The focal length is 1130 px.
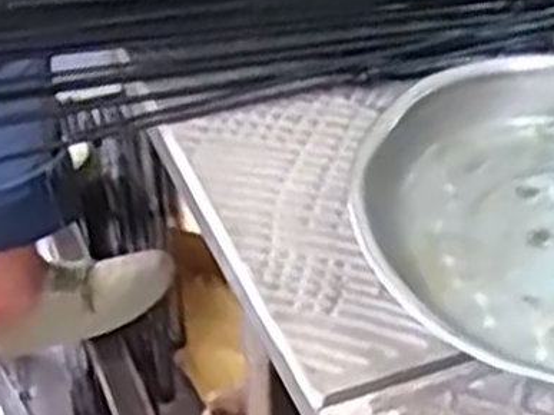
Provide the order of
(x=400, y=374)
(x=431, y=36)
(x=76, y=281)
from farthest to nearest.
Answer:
(x=76, y=281)
(x=431, y=36)
(x=400, y=374)

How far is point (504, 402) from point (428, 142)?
0.13 m

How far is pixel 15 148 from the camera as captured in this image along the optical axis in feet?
3.72

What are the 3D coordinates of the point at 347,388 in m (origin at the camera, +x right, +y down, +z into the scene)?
(0.023, 0.060, 0.374)

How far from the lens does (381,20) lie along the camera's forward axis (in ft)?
1.74

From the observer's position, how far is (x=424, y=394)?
373 millimetres

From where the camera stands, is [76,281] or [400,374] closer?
[400,374]

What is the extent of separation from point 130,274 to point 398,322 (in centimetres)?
94.3

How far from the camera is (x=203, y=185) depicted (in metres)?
0.46

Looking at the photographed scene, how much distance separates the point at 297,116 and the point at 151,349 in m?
0.89

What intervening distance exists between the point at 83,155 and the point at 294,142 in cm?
104.0

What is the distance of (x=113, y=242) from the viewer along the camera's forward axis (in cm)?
152.7

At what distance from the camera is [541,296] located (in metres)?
0.41

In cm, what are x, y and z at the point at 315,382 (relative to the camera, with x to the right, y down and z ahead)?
(1.3, 5.9, 37.7)

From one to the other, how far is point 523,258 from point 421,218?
41mm

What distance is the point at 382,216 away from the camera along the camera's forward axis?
42.7 cm

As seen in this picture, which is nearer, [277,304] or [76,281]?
[277,304]

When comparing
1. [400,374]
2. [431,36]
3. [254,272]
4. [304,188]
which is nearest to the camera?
[400,374]

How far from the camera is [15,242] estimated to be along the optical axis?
1233 mm

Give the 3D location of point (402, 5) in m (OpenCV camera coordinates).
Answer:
(0.059, -0.095, 0.532)

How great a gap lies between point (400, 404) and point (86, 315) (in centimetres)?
96.2

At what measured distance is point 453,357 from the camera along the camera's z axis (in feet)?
1.26

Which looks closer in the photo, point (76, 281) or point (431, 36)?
point (431, 36)
